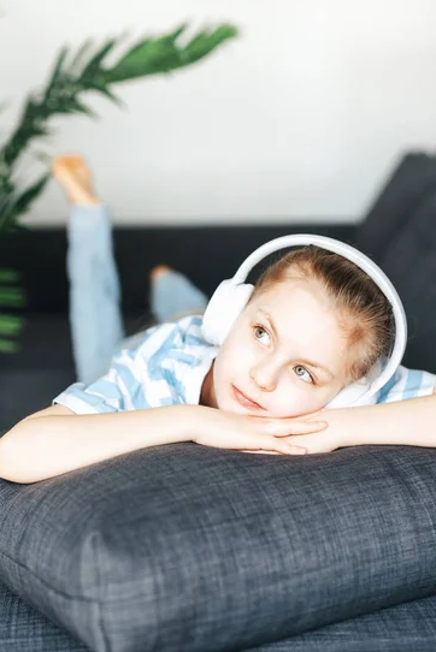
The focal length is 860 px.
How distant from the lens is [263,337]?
1171 mm

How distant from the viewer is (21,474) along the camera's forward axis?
1065 millimetres

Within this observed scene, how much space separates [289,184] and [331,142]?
0.19 metres

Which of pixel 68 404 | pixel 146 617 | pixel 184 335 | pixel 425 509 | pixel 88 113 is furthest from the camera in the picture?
pixel 88 113

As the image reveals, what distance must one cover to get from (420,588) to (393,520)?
0.10m

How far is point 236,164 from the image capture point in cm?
281

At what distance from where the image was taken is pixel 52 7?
268cm

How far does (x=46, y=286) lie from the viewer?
2637 millimetres

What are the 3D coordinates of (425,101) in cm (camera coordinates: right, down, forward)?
(65, -70, 272)

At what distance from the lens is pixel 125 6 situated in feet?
8.76

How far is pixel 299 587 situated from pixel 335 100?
2.09 meters

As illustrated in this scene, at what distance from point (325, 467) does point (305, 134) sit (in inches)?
75.1

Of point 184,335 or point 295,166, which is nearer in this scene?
point 184,335

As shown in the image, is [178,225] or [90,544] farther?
[178,225]

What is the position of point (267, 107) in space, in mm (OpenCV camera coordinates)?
(158, -692, 2741)

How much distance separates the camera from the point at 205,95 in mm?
2742

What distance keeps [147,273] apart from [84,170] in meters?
0.63

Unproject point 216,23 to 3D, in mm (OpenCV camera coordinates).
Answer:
(-6, -931, 2664)

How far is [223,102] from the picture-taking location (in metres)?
2.75

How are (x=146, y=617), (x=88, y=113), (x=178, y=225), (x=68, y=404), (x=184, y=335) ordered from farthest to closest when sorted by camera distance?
(x=178, y=225), (x=88, y=113), (x=184, y=335), (x=68, y=404), (x=146, y=617)

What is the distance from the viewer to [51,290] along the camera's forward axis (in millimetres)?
2641

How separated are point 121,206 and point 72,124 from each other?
301mm

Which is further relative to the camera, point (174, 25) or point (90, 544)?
point (174, 25)
